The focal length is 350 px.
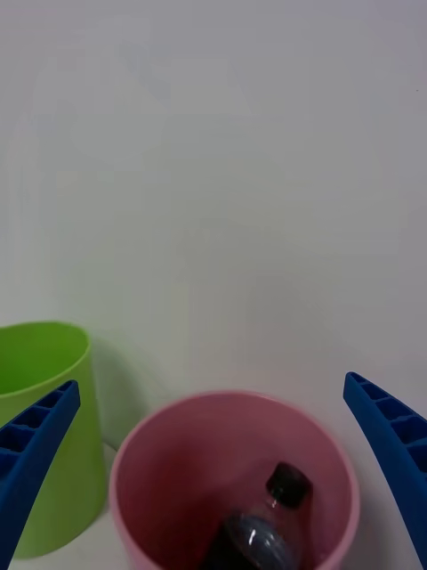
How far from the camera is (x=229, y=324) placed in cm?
32.8

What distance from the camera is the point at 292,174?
0.26 meters

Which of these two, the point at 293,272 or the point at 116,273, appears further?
the point at 116,273

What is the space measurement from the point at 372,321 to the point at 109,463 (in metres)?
0.45

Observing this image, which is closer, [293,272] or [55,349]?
[293,272]

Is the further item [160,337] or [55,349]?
[55,349]

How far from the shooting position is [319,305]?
270 mm

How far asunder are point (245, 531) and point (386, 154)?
0.30 meters

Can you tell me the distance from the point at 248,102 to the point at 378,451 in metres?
0.24

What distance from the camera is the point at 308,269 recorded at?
0.877 feet

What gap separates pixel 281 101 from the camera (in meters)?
0.25

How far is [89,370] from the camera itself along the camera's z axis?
0.40m

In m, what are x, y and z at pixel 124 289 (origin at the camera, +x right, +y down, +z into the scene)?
(-0.099, 0.003, 0.409)

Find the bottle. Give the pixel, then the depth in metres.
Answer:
(262, 525), 0.285 metres

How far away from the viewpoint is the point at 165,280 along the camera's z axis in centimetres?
36.4

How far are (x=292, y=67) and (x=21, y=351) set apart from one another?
0.45m

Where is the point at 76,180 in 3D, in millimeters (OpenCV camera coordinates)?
(-154, -124, 404)

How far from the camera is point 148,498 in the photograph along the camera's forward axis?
11.34 inches
